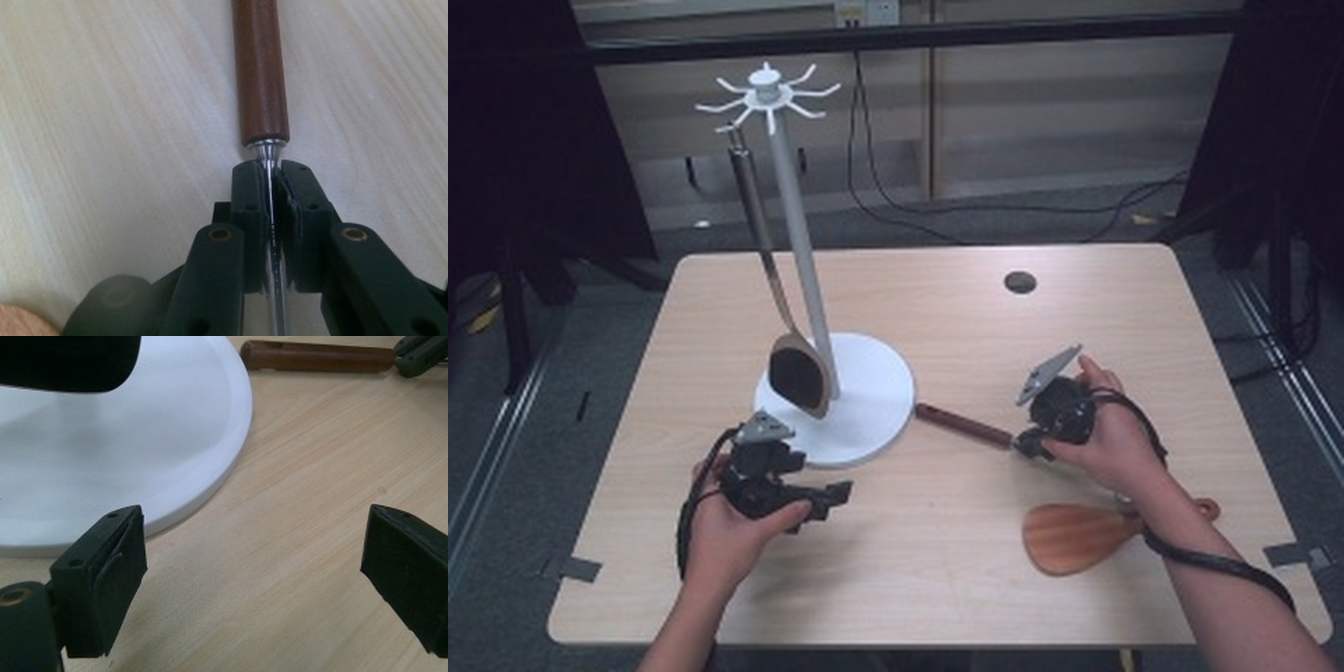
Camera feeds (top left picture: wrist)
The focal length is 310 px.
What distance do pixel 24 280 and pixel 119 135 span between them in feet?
0.200

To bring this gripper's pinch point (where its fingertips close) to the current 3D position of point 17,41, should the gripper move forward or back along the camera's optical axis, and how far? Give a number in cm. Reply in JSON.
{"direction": "forward", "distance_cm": 1.8}

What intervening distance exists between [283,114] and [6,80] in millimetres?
112

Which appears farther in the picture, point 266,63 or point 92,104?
point 92,104

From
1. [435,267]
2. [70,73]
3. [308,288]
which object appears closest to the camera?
[308,288]

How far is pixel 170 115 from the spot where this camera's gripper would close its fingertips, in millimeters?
47

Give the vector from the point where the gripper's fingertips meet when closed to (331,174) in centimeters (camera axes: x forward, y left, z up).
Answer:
(0.2, -2.5, 0.4)

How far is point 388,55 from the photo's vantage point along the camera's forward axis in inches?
4.80

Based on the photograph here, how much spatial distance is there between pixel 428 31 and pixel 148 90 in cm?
12.0

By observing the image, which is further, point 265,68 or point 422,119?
point 422,119

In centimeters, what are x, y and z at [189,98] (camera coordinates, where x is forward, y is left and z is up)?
(12.2, 1.3, 2.7)

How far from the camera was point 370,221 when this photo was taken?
11.0 cm

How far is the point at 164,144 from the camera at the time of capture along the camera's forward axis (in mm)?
119

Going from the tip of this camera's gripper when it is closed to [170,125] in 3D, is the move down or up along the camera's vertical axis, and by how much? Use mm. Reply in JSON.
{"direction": "up", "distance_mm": 23}

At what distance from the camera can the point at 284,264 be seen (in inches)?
3.26

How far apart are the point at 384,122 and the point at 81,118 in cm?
11.9

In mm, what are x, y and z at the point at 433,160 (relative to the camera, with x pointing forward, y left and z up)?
(113, -82, 3)

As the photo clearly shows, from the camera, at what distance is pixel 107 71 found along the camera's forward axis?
126 mm

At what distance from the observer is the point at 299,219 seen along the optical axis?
7.3cm

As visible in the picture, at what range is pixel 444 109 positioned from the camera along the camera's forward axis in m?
0.117

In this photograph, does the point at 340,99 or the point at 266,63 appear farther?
the point at 340,99

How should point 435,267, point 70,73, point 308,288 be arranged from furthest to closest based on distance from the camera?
point 70,73 → point 435,267 → point 308,288

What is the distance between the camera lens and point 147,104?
0.122 meters

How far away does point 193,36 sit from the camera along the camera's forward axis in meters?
0.127

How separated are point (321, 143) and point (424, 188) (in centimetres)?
4.3

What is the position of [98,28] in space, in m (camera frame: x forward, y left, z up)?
(0.130, 0.052, 0.058)

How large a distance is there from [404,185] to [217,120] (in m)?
0.076
